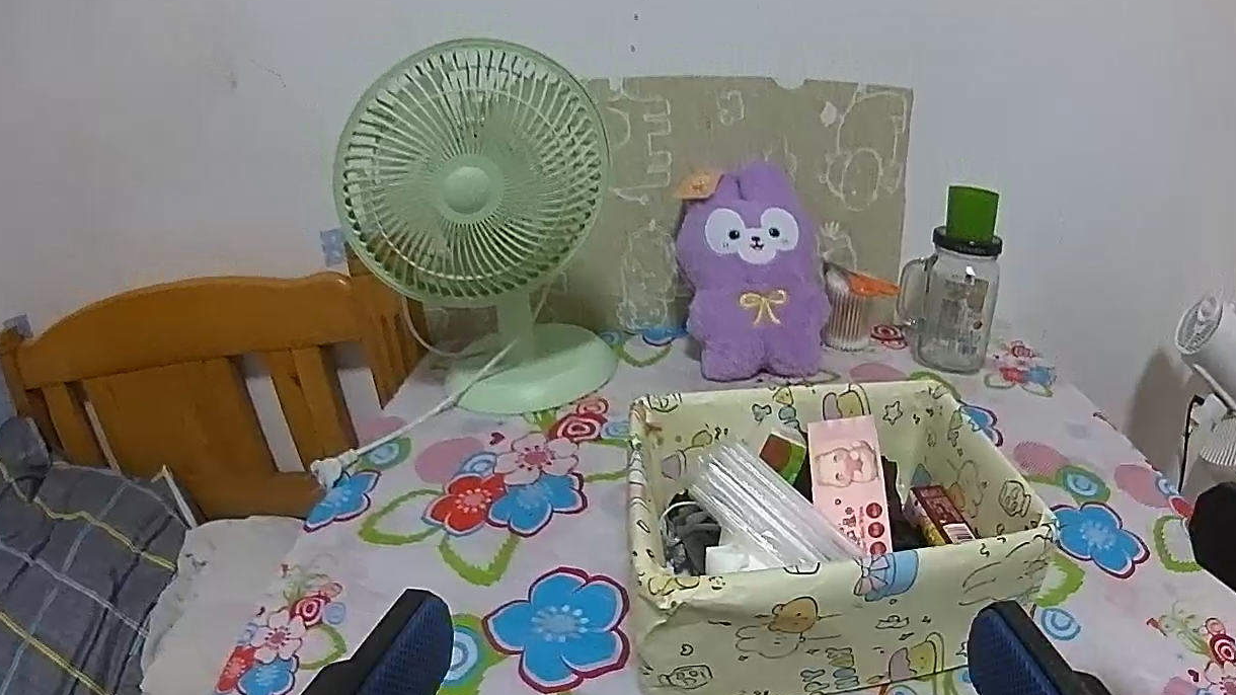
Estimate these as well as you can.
A cursor meant for the green desk fan was placed on the purple plush toy by mistake. Which direction, as seen in this photo, corrects it: right or left? -> Left.
If the camera were centred on the green desk fan and should pan to centre the purple plush toy, which pan direction would be an error, right or left? -> Left.
